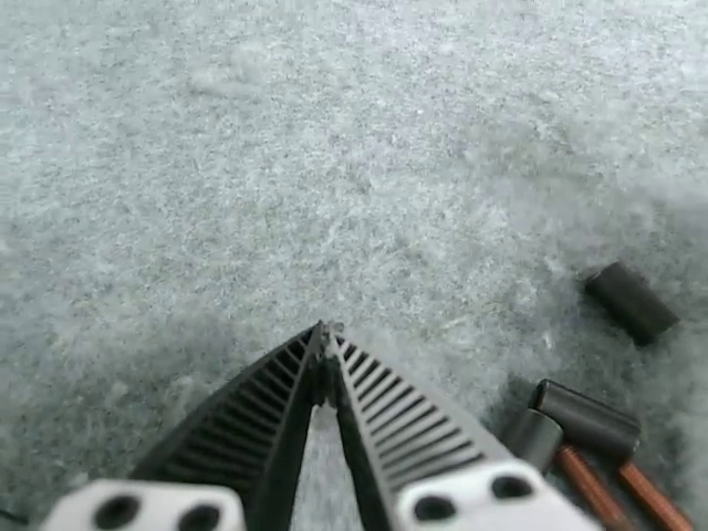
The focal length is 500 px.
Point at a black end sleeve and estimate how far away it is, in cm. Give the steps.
Location: (586, 415)
Opposite edges: (574, 445), (594, 400)
Apparent span = √((594 − 574)² + (445 − 400)²) = 49 px
True span ≈ 1.7 cm
Depth = focal length × true span / apparent span = 500 × 1.7 / 49 = 17.3 cm
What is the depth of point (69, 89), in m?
0.263
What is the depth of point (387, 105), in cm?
27.4
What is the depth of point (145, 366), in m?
0.181
